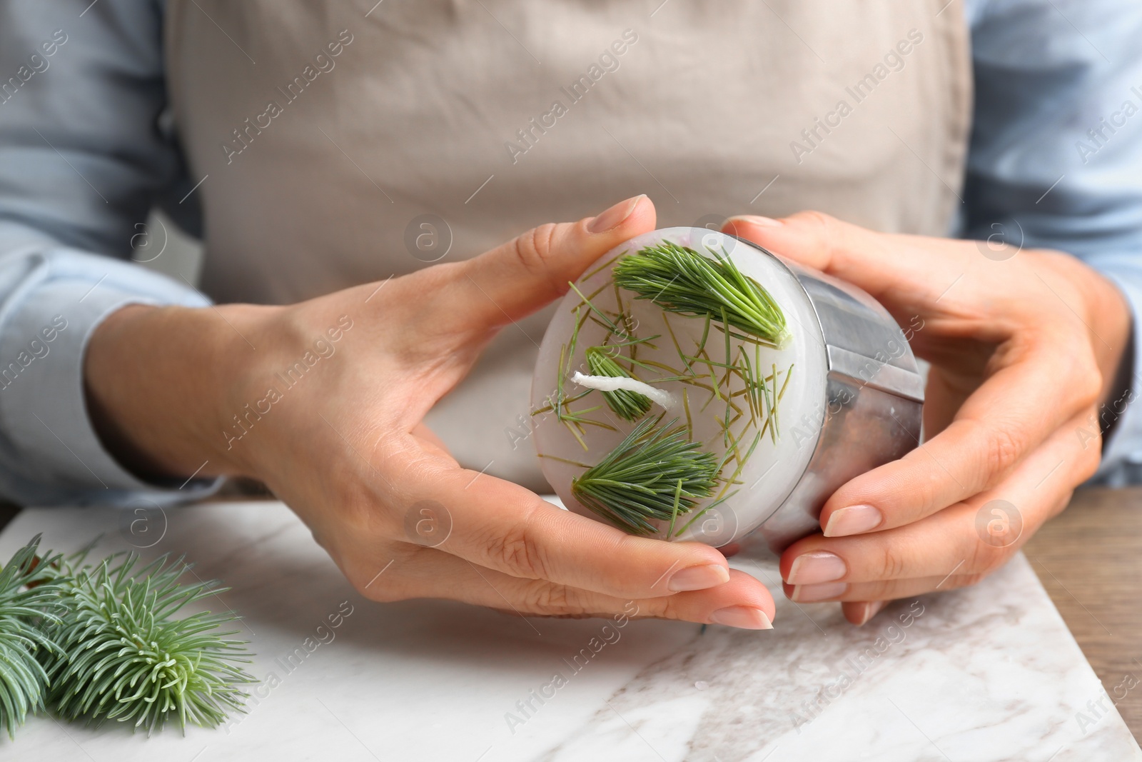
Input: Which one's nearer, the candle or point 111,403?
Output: candle
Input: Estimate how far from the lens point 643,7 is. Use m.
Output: 0.431
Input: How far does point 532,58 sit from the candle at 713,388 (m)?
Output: 0.181
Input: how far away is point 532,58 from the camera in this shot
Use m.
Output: 0.432
